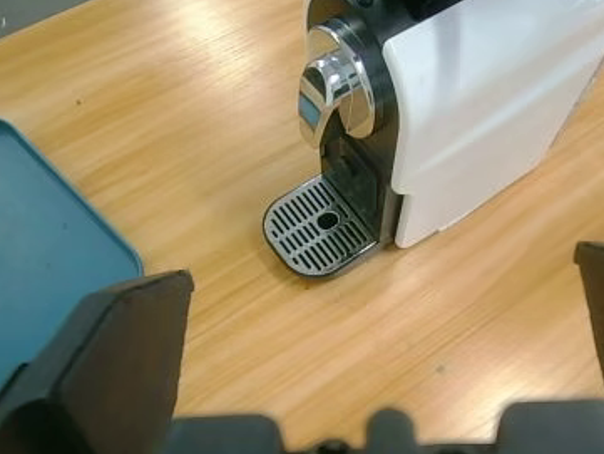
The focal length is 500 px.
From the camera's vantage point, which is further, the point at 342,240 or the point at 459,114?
the point at 342,240

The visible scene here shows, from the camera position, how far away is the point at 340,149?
0.38m

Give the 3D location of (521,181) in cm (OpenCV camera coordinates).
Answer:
(21.3, -4.6, 47.2)

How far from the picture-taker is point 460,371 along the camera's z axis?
1.274 feet

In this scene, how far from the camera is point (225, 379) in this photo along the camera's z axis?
39.9cm

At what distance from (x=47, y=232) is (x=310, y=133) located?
0.876 ft

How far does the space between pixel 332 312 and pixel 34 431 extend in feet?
1.16

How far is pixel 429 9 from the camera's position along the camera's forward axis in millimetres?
271

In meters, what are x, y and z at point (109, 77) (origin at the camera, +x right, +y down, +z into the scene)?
(-0.184, -0.141, 0.548)

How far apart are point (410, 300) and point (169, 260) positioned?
21.1 cm

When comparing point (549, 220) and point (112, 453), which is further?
point (549, 220)

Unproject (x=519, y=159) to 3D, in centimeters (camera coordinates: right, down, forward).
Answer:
(19.1, -6.0, 42.9)

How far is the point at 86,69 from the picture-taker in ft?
1.82

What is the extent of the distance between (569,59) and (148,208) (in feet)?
1.18

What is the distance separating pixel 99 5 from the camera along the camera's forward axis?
1.950 ft

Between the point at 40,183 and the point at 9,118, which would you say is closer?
the point at 40,183

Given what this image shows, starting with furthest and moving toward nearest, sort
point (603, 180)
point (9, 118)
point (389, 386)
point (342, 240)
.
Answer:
point (9, 118) > point (603, 180) > point (342, 240) > point (389, 386)

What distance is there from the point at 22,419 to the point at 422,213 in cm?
35.2

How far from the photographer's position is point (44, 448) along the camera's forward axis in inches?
2.96

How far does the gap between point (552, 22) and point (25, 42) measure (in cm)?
50.4

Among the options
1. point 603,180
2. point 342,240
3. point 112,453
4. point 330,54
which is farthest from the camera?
point 603,180

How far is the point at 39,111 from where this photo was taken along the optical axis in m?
0.53

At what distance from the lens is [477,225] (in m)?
0.45
